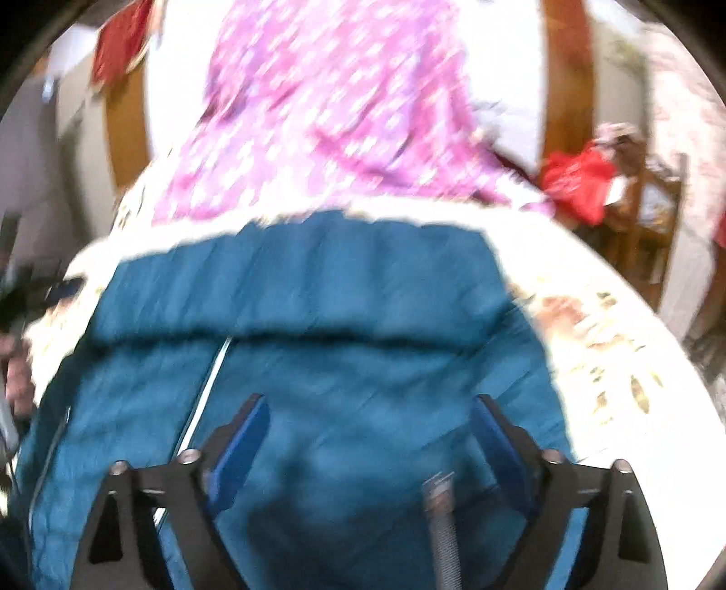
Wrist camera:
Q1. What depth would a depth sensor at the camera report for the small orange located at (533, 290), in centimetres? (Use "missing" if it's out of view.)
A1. missing

